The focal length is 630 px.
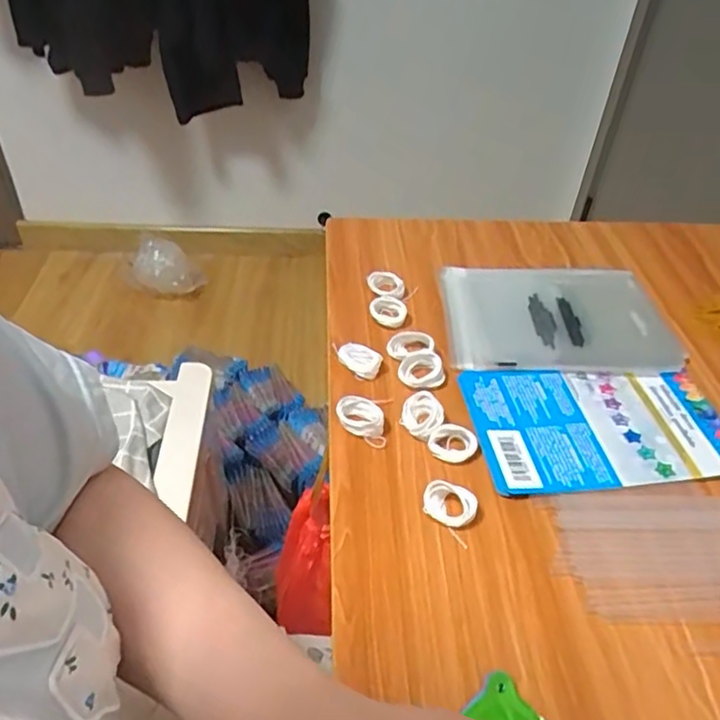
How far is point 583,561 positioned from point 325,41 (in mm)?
1432

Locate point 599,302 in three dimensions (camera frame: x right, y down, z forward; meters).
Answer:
(0.222, -0.054, 0.581)

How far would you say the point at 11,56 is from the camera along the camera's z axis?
64.46 inches

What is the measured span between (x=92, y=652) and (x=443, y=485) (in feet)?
0.72

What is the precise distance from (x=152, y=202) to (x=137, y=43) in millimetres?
509

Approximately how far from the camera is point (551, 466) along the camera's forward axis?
0.43 m

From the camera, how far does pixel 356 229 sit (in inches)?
26.19

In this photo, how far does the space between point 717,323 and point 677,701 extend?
0.38m

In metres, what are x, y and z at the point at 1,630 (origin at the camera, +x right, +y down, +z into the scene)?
(-0.131, 0.099, 0.229)

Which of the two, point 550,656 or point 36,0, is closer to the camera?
point 550,656

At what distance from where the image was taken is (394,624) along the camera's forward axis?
349 millimetres

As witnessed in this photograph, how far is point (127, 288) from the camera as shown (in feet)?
6.19

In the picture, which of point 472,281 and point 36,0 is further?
point 36,0

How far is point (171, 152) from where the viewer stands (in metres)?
1.76

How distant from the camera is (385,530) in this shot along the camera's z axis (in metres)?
0.39

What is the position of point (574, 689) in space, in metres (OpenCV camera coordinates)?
(0.113, 0.173, 0.329)

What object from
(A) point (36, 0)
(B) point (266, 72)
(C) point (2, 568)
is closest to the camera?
(C) point (2, 568)

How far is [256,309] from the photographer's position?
198.4cm

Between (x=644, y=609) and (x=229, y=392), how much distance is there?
1.17 m

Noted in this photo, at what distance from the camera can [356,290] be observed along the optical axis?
0.58 m

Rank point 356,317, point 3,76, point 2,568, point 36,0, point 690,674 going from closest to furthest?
point 2,568 → point 690,674 → point 356,317 → point 36,0 → point 3,76

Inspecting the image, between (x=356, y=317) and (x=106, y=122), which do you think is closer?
(x=356, y=317)
